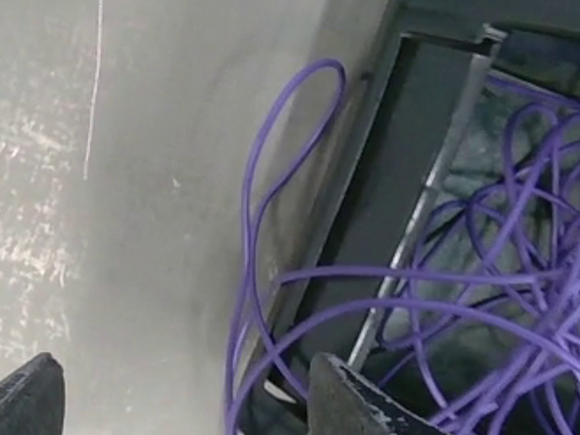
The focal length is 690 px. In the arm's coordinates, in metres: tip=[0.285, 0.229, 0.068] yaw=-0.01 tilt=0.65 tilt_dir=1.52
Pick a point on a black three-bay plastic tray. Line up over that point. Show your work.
Black three-bay plastic tray: pixel (455, 22)
Where the gripper would land: (182, 302)
Offset right in the picture ~ 0.055 m
Offset up in the picture ~ 0.074 m
Picture right, in the arm's axes = (cos(yaw), sin(yaw)) = (cos(-0.01), sin(-0.01)) = (1.000, -0.010)
Picture up, in the arm's axes = (-sin(yaw), cos(yaw)) = (0.010, 1.000)
Move = offset right * picture right + offset up * picture up = 0.055 * (1.000, -0.010) + 0.074 * (0.010, 1.000) = (0.056, 0.073) m
Goal = tip + move = (0.285, 0.229) + (0.056, 0.073) = (0.341, 0.302) m
Length of the move = sqrt(0.056**2 + 0.073**2) = 0.092 m
Already lined up (within 0.02 m)? 0.092 >= 0.02, so no
